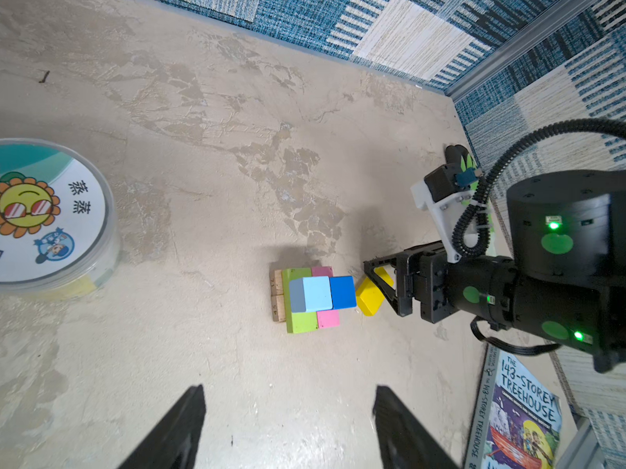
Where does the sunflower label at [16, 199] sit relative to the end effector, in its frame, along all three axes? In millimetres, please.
left by 149 millimeters; up by 35 millimeters; forward by 76 millimeters
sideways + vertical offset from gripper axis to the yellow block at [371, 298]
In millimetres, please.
right by 107 millimeters; down by 139 millimeters
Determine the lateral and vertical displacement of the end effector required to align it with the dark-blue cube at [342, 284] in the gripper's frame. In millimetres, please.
right by 55 millimeters; down by 79 millimeters
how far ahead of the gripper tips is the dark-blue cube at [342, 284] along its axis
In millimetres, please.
about 150 millimeters
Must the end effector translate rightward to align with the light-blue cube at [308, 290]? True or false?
true
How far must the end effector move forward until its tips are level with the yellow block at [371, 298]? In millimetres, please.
about 199 millimeters
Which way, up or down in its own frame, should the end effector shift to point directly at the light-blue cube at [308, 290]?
down
